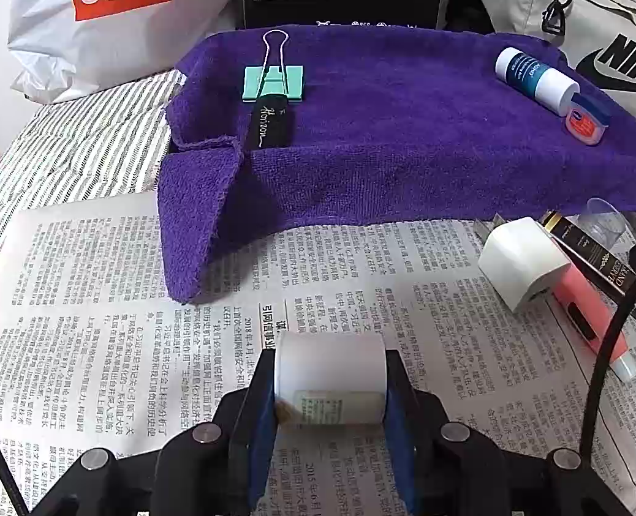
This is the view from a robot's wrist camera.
**Question:** Which one's nearer, pixel (156, 273) or pixel (333, 448)? Tell me briefly.
**Answer:** Going with pixel (333, 448).

**Question:** How far away does pixel (305, 93) sit from the point where this was shot? Tell me briefly.
**Answer:** 25.2 centimeters or so.

**Question:** Is pixel (91, 111) nearer than 45 centimeters to the camera or not? Return a boolean.
**Answer:** true

**Question:** I need to know if pixel (459, 62) is closer than 60 centimeters to the camera. Return a boolean.
**Answer:** true

**Question:** Using depth, how far is pixel (351, 480) from pixel (156, 273)? Tell me briefly.
**Answer:** Straight line: 11.3 centimeters.

